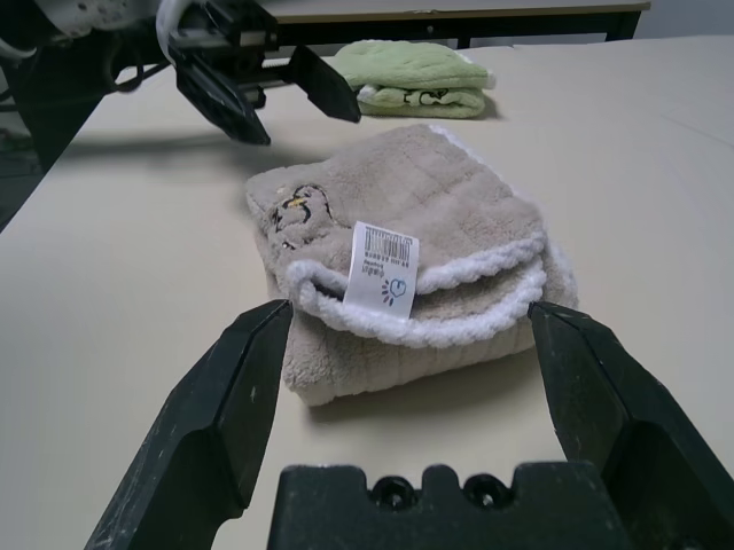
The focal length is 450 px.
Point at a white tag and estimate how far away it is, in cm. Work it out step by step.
Pixel: (382, 265)
Endpoints: (377, 310), (388, 231)
Size in pixels = sqrt((388 - 377)^2 + (310 - 231)^2) = 80 px
True size ≈ 2.9 cm
Distance = focal length * true size / size in pixels = 450 * 2.9 / 80 = 16.3 cm
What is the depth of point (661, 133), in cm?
44.5
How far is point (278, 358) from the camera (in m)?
0.112
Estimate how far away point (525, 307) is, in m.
0.165
